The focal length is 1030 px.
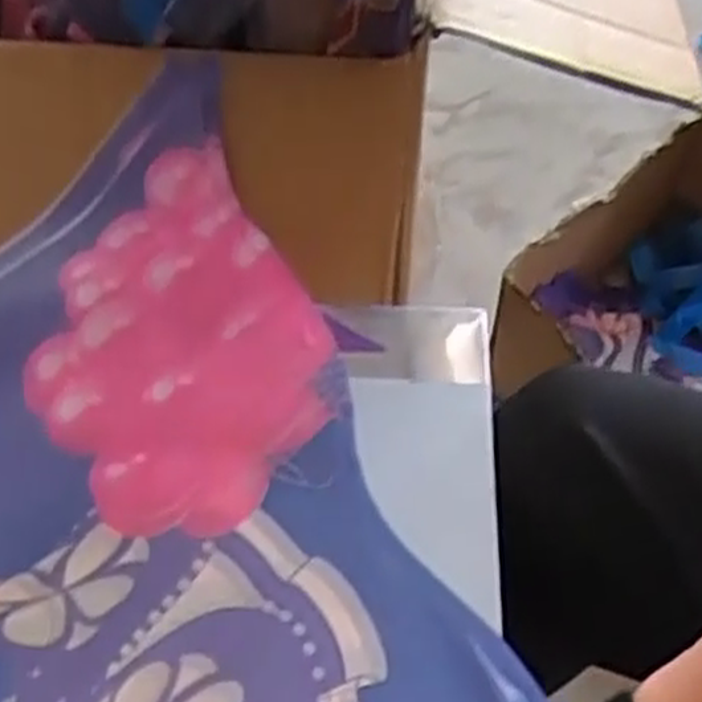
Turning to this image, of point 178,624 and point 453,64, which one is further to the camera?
point 453,64

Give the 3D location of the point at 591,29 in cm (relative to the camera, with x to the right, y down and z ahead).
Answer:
(16.5, -22.1, 71.2)

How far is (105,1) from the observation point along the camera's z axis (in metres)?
0.62

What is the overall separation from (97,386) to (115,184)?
131 mm

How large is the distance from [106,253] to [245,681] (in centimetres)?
26.1

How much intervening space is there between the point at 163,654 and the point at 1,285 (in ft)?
0.78

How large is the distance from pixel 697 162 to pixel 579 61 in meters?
0.46

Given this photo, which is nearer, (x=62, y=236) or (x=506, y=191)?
(x=62, y=236)

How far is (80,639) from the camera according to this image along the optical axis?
460 millimetres

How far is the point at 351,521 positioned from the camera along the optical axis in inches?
19.39

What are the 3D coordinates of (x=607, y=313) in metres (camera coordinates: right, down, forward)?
(0.278, -0.041, 1.115)

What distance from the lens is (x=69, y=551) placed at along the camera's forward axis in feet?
1.58

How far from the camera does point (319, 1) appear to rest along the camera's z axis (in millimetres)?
675

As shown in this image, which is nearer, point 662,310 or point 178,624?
point 178,624

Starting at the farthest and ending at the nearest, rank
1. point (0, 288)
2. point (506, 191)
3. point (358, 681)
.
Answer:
point (506, 191) > point (0, 288) > point (358, 681)

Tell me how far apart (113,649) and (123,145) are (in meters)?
0.29

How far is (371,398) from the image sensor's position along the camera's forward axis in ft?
1.77

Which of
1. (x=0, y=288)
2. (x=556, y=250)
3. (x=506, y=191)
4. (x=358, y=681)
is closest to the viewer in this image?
(x=358, y=681)

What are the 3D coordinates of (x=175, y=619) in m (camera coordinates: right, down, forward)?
(-0.080, 0.122, 0.464)

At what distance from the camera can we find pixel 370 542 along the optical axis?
1.592 ft

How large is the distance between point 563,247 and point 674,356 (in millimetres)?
177

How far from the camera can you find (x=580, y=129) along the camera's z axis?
4.317ft

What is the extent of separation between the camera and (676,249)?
1.15 m
